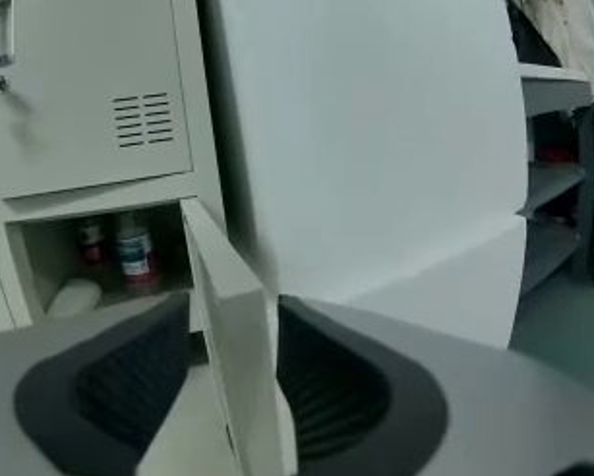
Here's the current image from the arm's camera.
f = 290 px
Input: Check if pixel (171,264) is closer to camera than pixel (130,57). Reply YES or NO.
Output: NO
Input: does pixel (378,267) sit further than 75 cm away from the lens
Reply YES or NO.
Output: NO
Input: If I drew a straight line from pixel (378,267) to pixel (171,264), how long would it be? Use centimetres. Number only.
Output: 41.1
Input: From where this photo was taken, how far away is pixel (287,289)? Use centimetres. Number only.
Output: 36.0
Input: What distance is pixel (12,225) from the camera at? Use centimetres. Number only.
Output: 27.7
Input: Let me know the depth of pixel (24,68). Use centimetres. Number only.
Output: 20.5
